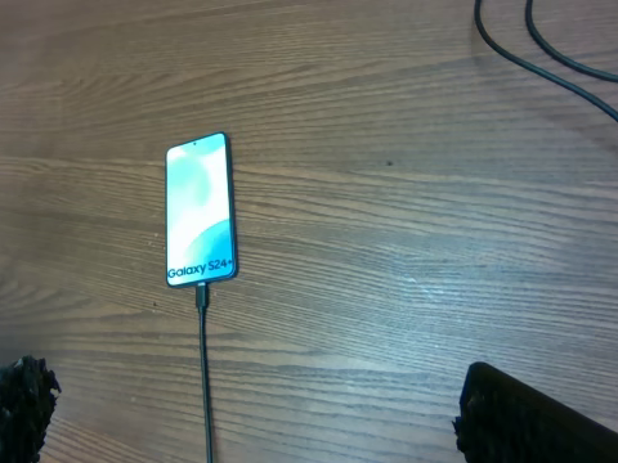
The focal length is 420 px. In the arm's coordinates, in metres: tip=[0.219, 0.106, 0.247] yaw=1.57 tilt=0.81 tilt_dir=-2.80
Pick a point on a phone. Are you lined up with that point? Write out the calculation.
Phone: at (201, 233)
Spot straight below the gripper: (374, 374)
Offset right in the picture ≈ -0.156 m
Offset up in the picture ≈ 0.131 m
Picture right, in the arm's axes = (cos(yaw), sin(yaw)) = (cos(1.57), sin(1.57)) = (0.001, 1.000)
Picture up, in the arm's axes = (-sin(yaw), cos(yaw)) = (-1.000, 0.001)
Move = offset right × picture right + offset up × picture up = -0.156 × (0.001, 1.000) + 0.131 × (-1.000, 0.001) = (-0.131, -0.156) m
Target = tip + move = (0.219, 0.106) + (-0.131, -0.156) = (0.088, -0.050) m
Length of the move = √((-0.131)² + (-0.156)²) = 0.204 m
Lined up (within 0.02 m)? 0.204 ≥ 0.02, so no
